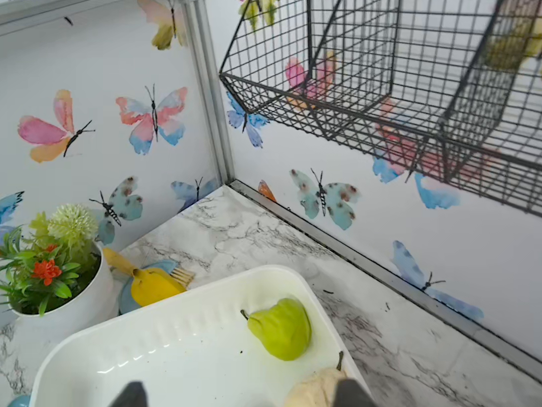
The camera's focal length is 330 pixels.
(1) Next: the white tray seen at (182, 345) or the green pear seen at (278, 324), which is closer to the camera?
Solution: The green pear
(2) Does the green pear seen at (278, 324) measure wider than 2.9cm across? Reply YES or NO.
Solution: YES
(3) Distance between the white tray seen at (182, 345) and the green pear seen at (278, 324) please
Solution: 150mm
